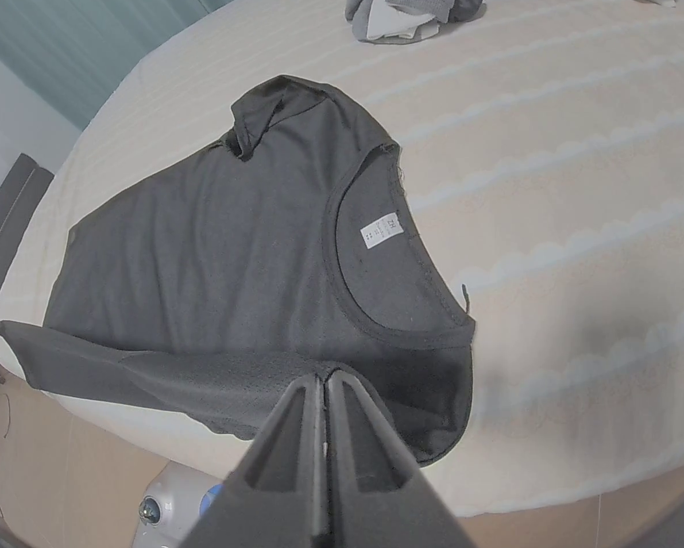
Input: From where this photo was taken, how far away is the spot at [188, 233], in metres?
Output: 0.316
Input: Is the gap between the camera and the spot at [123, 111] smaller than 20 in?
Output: nope
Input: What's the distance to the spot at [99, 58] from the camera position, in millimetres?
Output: 1249
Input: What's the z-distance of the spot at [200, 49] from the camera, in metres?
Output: 0.642
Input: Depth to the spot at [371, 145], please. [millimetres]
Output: 256
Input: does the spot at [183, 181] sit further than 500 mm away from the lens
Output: nope
